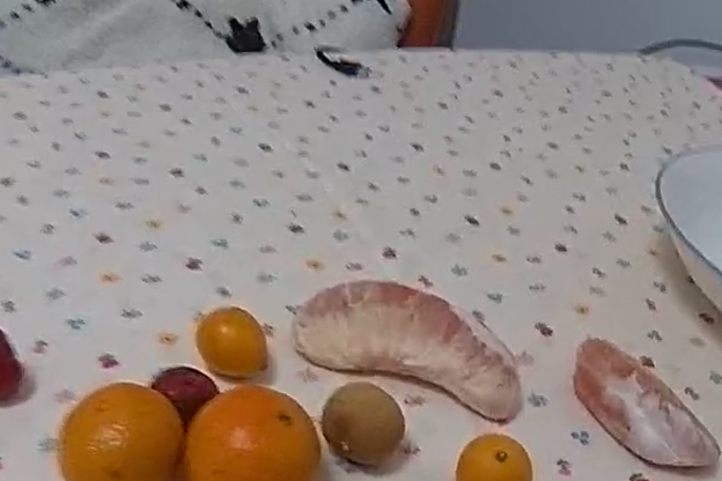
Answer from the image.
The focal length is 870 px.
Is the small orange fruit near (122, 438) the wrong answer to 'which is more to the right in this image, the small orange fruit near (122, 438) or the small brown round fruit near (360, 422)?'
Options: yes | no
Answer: yes
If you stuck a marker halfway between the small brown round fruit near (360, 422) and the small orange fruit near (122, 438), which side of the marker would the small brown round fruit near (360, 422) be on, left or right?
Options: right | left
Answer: right
